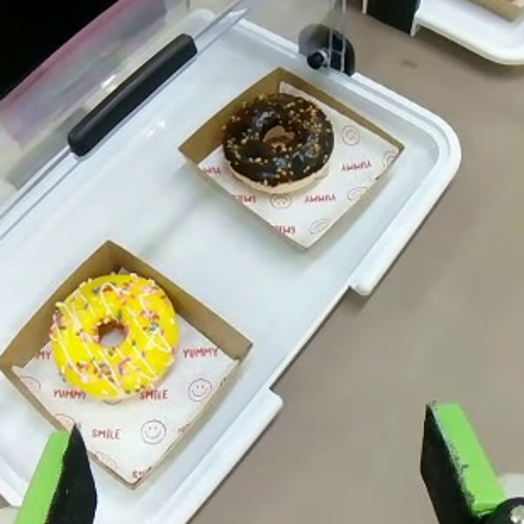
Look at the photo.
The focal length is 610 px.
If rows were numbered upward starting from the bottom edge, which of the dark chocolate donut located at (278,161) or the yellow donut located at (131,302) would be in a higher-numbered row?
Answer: the dark chocolate donut
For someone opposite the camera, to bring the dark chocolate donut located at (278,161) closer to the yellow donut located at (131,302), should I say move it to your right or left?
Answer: right
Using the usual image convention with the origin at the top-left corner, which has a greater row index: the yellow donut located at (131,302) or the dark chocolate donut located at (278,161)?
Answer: the yellow donut
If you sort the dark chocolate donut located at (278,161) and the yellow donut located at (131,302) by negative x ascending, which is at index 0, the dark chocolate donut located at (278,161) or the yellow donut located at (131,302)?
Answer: the dark chocolate donut
